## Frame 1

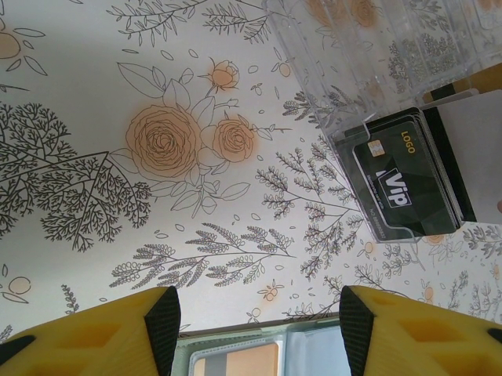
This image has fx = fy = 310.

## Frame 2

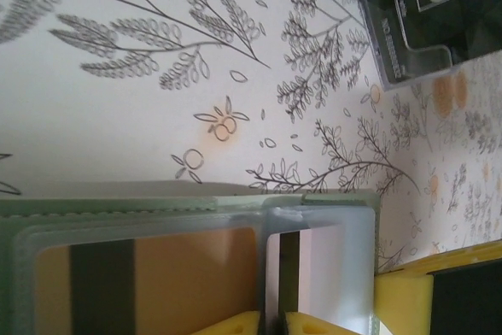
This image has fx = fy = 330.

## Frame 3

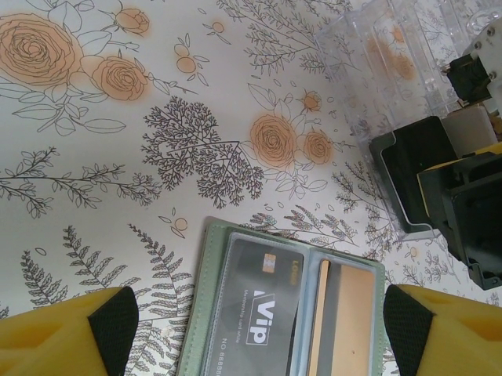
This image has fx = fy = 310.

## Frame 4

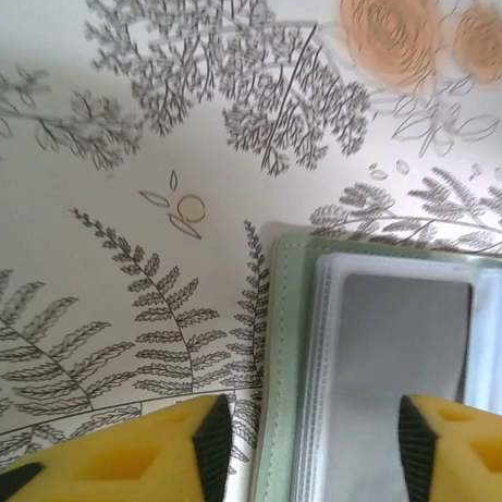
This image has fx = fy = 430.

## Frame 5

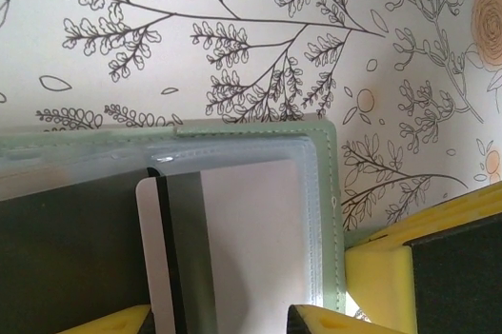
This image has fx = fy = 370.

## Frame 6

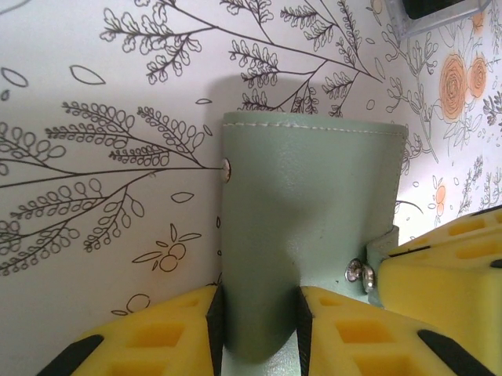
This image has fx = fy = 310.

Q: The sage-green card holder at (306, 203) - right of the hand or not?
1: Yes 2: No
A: 1
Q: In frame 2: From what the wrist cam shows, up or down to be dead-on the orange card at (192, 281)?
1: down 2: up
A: 2
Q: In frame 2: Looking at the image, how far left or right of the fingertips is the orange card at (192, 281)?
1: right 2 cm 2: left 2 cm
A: 2
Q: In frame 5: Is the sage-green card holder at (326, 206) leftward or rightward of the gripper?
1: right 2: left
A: 1
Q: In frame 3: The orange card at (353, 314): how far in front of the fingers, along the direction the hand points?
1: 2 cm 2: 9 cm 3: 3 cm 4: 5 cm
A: 2
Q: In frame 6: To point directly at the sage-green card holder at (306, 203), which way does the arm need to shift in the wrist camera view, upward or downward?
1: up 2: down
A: 1
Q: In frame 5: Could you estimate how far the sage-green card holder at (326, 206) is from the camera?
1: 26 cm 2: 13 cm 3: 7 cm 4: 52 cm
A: 2
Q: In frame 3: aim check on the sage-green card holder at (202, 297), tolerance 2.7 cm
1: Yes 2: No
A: 2
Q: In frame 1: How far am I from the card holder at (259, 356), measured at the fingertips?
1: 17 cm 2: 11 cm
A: 2
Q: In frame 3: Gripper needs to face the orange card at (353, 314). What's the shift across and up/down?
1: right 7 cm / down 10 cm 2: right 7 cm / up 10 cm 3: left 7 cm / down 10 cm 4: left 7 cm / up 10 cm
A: 1
